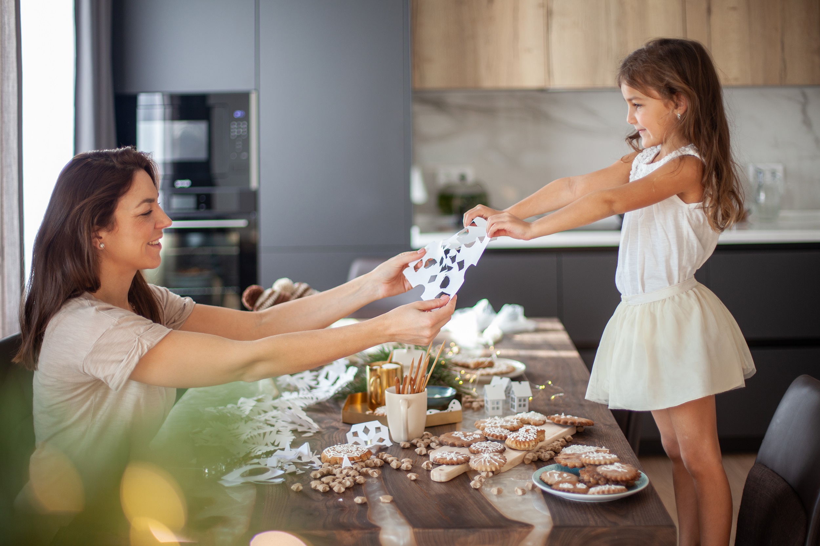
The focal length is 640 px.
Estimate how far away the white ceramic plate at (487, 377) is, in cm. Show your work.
Edge pixels: (466, 372), (524, 363)
True span: about 14.1 cm
Span in the image = sqrt((524 - 466)^2 + (372 - 363)^2) = 59 px
Depth = focal length * true span / span in the image = 640 * 14.1 / 59 = 152.9 cm
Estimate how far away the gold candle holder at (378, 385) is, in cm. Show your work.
Edge pixels: (373, 362), (373, 410)
True span: about 9.6 cm
Span in the image = 410 - 362 = 48 px
Depth = focal length * true span / span in the image = 640 * 9.6 / 48 = 128.0 cm
